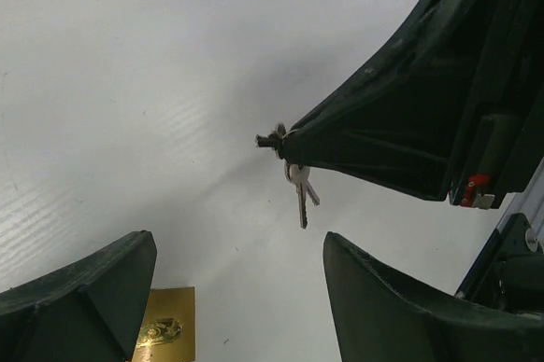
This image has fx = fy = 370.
Q: Dragging the rectangular brass padlock to the left in the image: away from the centre or toward the centre?
A: toward the centre
B: away from the centre
A: B
Q: Suppose a coordinate system puts the silver key at (297, 174) at a lower x than the rectangular brass padlock. Toward which image side, left or right, does x increase?
A: right
B: left
A: B
